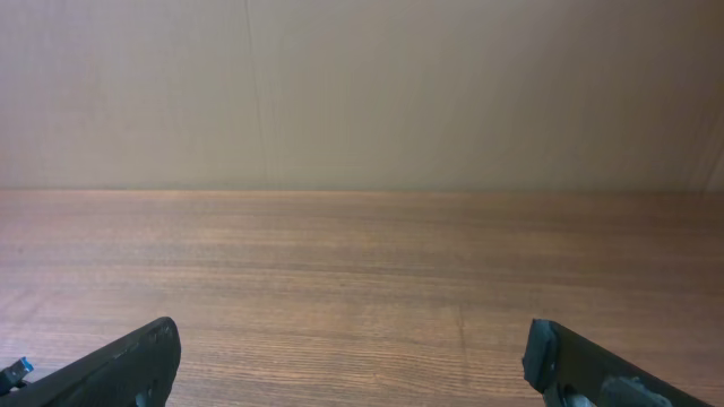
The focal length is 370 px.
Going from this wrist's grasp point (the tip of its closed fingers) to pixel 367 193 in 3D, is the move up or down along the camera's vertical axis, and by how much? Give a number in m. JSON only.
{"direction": "up", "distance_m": 0.050}

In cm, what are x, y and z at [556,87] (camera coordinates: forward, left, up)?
(54.4, -29.5, 17.2)

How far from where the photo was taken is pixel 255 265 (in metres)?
0.44

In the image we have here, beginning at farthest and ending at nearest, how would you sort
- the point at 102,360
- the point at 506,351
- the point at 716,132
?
the point at 716,132
the point at 506,351
the point at 102,360

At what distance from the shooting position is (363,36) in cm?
53.5

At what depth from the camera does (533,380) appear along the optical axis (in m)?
0.10

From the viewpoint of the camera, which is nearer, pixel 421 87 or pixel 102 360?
pixel 102 360

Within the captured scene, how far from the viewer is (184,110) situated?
1.996 feet

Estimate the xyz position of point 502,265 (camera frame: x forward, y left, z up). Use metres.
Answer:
(0.427, -0.169, -0.073)

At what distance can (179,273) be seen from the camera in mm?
435

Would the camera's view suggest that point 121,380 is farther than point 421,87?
No

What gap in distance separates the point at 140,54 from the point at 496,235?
60.0 centimetres

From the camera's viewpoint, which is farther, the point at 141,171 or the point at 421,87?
the point at 141,171

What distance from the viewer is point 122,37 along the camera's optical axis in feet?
1.85

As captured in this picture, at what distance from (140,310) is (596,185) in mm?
676

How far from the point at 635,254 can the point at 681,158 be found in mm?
261

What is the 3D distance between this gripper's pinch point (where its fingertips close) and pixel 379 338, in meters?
0.26

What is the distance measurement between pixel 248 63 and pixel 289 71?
0.06 metres

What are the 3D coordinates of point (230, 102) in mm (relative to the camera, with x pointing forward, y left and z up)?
(596, 209, 164)

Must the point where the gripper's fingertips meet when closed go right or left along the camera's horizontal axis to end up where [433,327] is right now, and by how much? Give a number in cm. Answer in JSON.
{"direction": "right", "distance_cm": 7.1}

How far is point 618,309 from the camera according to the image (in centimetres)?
35.5

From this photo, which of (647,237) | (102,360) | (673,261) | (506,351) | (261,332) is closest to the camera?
(102,360)

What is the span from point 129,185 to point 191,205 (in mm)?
177

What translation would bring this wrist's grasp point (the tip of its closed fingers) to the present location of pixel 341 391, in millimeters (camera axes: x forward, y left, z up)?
(191, 13, -113)

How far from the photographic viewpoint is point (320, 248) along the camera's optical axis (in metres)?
0.47

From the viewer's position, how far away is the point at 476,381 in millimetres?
289

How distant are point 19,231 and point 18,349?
0.987 feet
